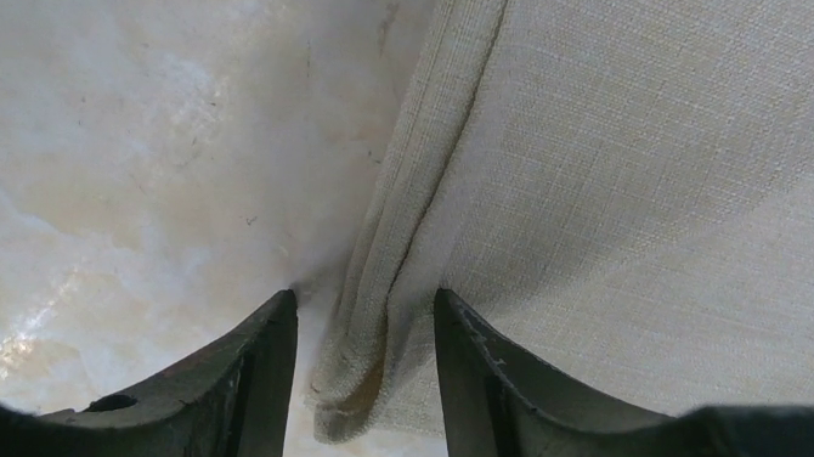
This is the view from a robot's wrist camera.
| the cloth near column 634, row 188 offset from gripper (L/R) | right by 7 cm |
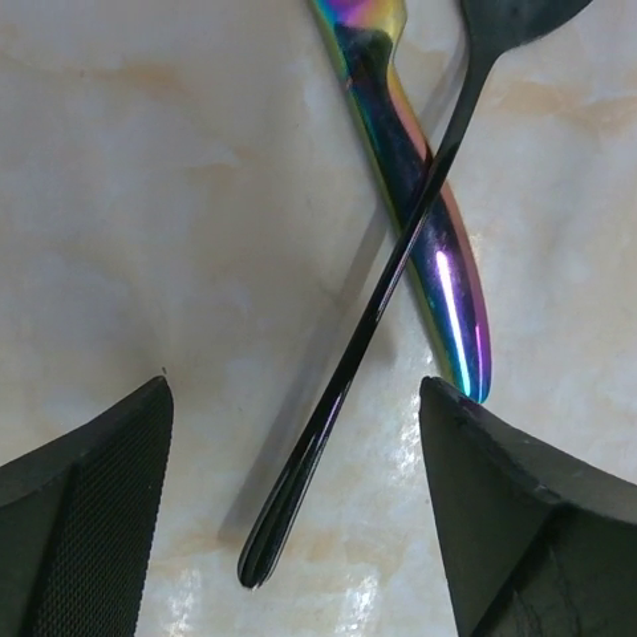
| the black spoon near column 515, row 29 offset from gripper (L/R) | right by 5 cm |
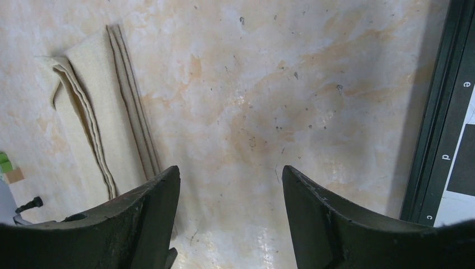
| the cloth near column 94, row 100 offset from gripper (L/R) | left by 17 cm |
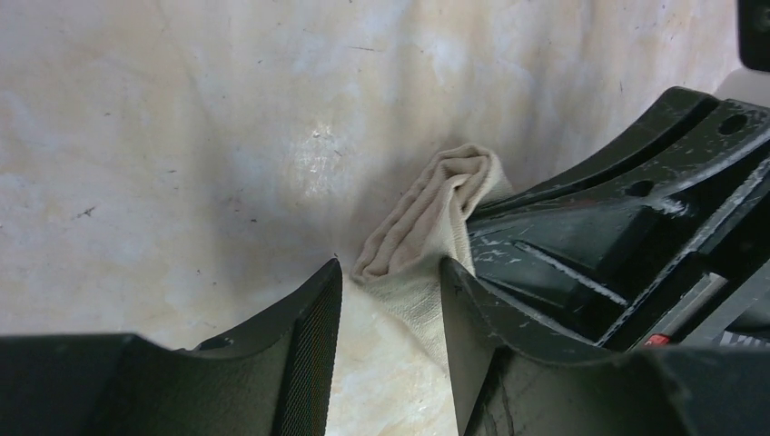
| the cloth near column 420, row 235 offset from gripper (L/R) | right by 1 cm |
